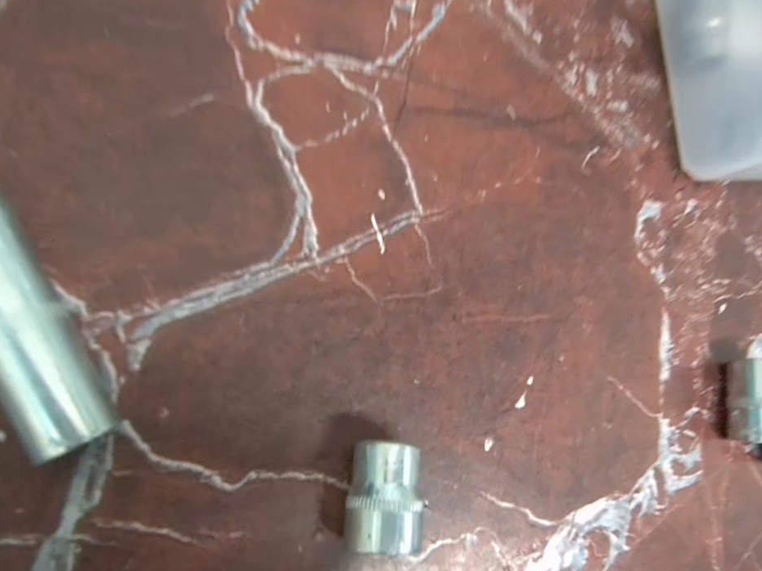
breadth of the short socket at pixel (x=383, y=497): 1.7 cm.
